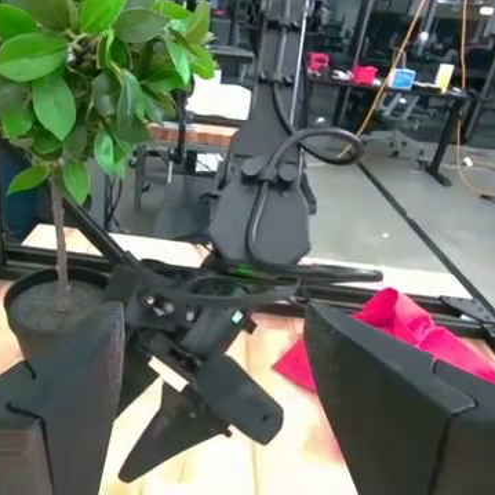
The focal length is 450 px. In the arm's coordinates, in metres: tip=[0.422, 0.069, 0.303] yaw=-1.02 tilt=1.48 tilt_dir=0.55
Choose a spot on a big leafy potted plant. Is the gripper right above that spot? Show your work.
Big leafy potted plant: at (62, 82)
Going straight down, the gripper lands: below the image
Offset right in the image ≈ -0.088 m
Offset up in the image ≈ 0.198 m
Image right, in the arm's axes = (cos(yaw), sin(yaw)) = (cos(-1.02), sin(-1.02)) = (0.523, -0.852)
Image up, in the arm's axes = (-sin(yaw), cos(yaw)) = (0.852, 0.523)
Move = offset right × image right + offset up × image up = -0.088 × (0.523, -0.852) + 0.198 × (0.852, 0.523) = (0.123, 0.179) m
New position = tip + move = (0.422, 0.069) + (0.123, 0.179) = (0.545, 0.248) m
Distance to move = √(0.123² + 0.179²) = 0.217 m
Lined up (within 0.02 m)? 0.217 ≥ 0.02, so no
